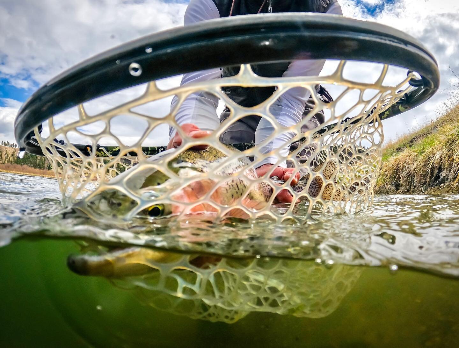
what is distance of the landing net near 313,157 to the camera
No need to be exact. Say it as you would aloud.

Thirty-eight centimetres.

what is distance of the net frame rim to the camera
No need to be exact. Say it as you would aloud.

Twenty-seven centimetres.

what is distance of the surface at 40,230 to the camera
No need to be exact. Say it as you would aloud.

Thirty-seven centimetres.

